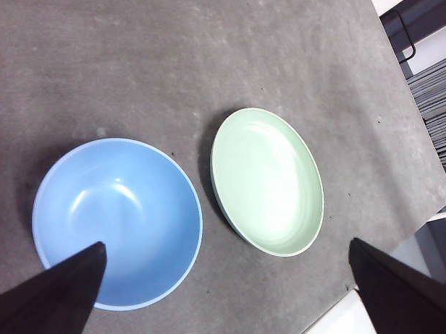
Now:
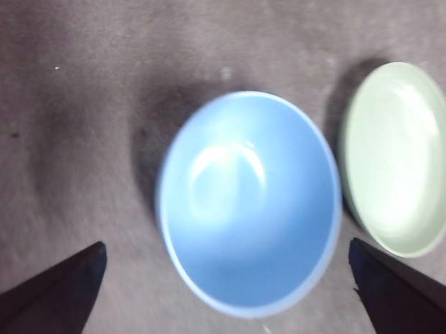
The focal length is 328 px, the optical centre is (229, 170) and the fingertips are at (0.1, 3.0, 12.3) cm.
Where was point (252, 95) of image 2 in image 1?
[113, 140]
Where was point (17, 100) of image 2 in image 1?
out of view
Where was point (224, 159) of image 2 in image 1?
[100, 197]
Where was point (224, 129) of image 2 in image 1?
[93, 172]
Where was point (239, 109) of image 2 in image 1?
[103, 153]
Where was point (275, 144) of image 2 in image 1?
[145, 179]
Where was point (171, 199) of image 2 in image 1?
[48, 233]
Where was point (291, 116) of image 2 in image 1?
[151, 154]
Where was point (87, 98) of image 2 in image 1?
out of view
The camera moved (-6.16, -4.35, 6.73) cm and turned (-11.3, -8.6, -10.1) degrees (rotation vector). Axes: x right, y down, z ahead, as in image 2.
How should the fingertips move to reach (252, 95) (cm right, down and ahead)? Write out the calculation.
Match in image 1: (113, 140)
Lens distortion: small
Corrected for the turn = (113, 140) rotated by (11.3, 8.6, 10.1) degrees = (175, 59)
Parallax in x = 175 − 252 = -77 px
Pixels from centre = 175 − 229 = -54 px
Depth = (focal length × move right − pixels from centre × move ahead) ÷ parallax = (328 × (-6.16) − (-54) × 6.73) ÷ (-77) = (-2020.48 − (-363.42)) ÷ (-77) = -1657.06 ÷ (-77) = 21.5 cm
Right of the camera = (x − centre x) × depth ÷ focal length = (252 − 229) × 21.5 ÷ 328 = 1.5 cm
Down from the camera = (y − centre y) × depth ÷ focal length = (95 − 170) × 21.5 ÷ 328 = -4.9 cm
From the fingertips = (right, down, depth) − fingertips = (1.5, -4.9, 21.5) − (0.1, 3.0, 12.3) = (1.4, -7.9, 9.2) cm
Between the fingers? no
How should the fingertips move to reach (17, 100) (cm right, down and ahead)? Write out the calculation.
Match in image 1: out of view, so can't triangulate
Depth ≈ 18.9 cm
Right of the camera = (x − centre x) × depth ÷ focal length = (17 − 229) × 18.9 ÷ 328 = -12.2 cm
Down from the camera = (y − centre y) × depth ÷ focal length = (100 − 170) × 18.9 ÷ 328 = -4.0 cm
From the fingertips = (right, down, depth) − fingertips = (-12.2, -4.0, 18.9) − (0.1, 3.0, 12.3) = (-12.3, -7.0, 6.6) cm
Between the fingers? no
